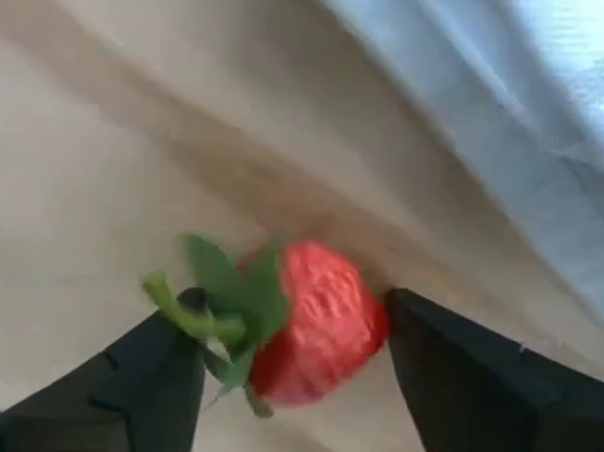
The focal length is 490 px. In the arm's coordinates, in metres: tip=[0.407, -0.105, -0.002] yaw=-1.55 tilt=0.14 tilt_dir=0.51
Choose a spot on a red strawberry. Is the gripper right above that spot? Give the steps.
Red strawberry: at (302, 325)
Going straight down, the gripper lands at: (309, 308)
Error right in the image ~ -0.002 m
Error up in the image ~ 0.001 m
Image right, in the arm's axes = (cos(yaw), sin(yaw)) = (cos(-1.55), sin(-1.55)) = (0.021, -1.000)
Image up, in the arm's axes = (-sin(yaw), cos(yaw)) = (1.000, 0.021)
Move = error right * image right + error up * image up = -0.002 * (0.021, -1.000) + 0.001 * (1.000, 0.021) = (0.001, 0.002) m
New position = tip + move = (0.407, -0.105) + (0.001, 0.002) = (0.408, -0.103) m
Length of the move = sqrt(0.001**2 + 0.002**2) = 0.002 m
Lined up (within 0.02 m)? 0.002 < 0.02, so yes
